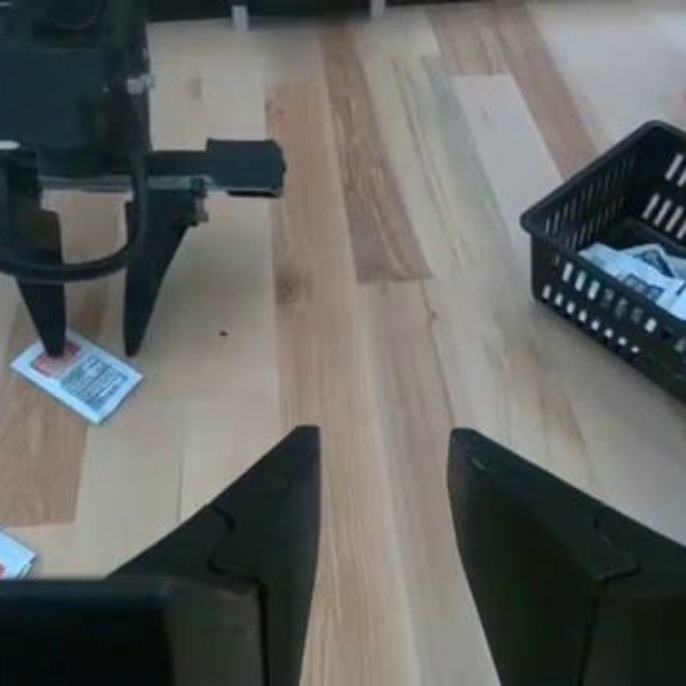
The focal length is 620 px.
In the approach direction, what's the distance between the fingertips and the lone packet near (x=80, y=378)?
Close to 16.7 cm.
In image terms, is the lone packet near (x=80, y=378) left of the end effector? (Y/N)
Y
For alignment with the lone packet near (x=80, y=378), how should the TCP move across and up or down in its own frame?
The gripper should go 12.6 cm left and 6.1 cm down.
